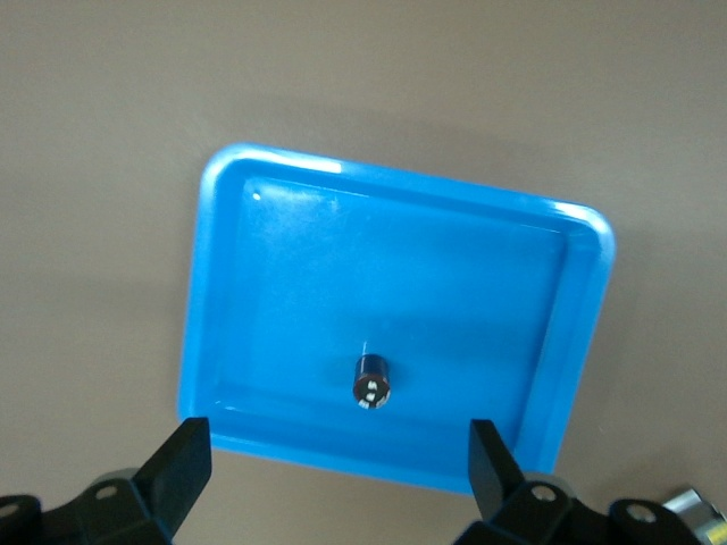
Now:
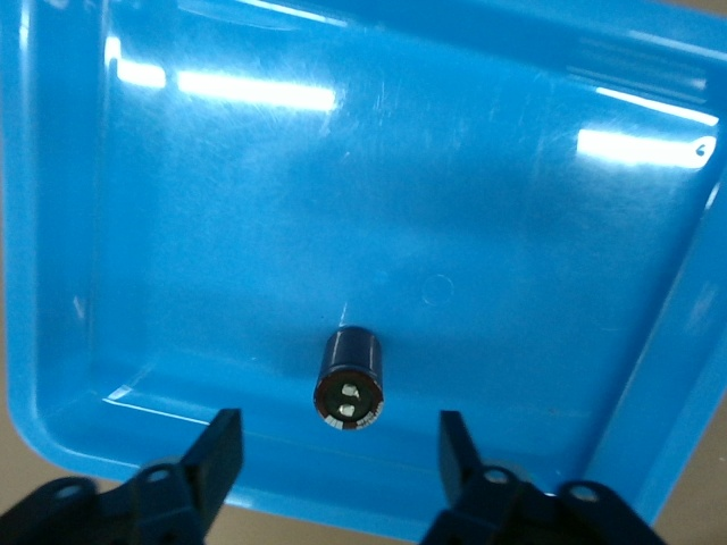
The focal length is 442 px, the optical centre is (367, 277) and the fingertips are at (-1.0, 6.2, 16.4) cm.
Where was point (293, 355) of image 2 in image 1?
[336, 372]
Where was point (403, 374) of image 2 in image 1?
[401, 380]
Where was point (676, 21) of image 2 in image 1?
[523, 197]
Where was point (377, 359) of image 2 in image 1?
[386, 369]
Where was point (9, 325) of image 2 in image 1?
[184, 359]
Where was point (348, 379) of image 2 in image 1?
[371, 379]
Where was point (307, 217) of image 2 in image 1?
[343, 294]
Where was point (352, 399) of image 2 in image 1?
[373, 390]
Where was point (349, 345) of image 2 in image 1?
[370, 362]
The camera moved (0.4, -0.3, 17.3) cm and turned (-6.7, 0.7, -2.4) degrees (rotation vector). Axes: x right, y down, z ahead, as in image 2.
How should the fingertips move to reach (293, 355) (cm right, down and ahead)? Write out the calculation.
In image 1: (336, 372)
Lens distortion: small
Without the rotation = (336, 372) rotated by (6.7, -0.7, 2.4) degrees = (328, 318)
Shift in y = 318 − 355 = -37 px
Pixels from centre = 318 − 277 = 41 px
Depth = (focal length × move down − pixels from centre × move ahead) ÷ shift = (442 × (-0.3) − 41 × 17.3) ÷ (-37) = (-132.6 − 709.3) ÷ (-37) = -841.9 ÷ (-37) = 22.8 cm
Right of the camera = (x − centre x) × depth ÷ focal length = (293 − 367) × 22.8 ÷ 442 = -3.8 cm
Down from the camera = (y − centre y) × depth ÷ focal length = (355 − 277) × 22.8 ÷ 442 = 4.0 cm
Offset = (right, down, depth) − fingertips = (-3.8, 4.0, 22.8) − (-1.0, 6.2, 16.4) = (-2.8, -2.2, 6.4) cm
Between the fingers? no
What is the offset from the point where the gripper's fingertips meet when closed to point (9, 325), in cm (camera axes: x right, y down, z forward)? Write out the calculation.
In image 1: (184, 359)
Lens distortion: small
Without the rotation = (184, 359) rotated by (6.7, -0.7, 2.4) degrees = (178, 299)
Shift in x = 178 − 9 = 169 px
Pixels from centre = 178 − 367 = -189 px
Depth = (focal length × move right − pixels from centre × move ahead) ÷ shift = (442 × 0.4 − (-189) × 17.3) ÷ 169 = (176.8 − (-3269.7)) ÷ 169 = 3446.5 ÷ 169 = 20.4 cm
Right of the camera ≈ -16.7 cm
Down from the camera ≈ 2.2 cm
Offset = (right, down, depth) − fingertips = (-16.7, 2.2, 20.4) − (-1.0, 6.2, 16.4) = (-15.7, -4.0, 4.0) cm
Between the fingers? no
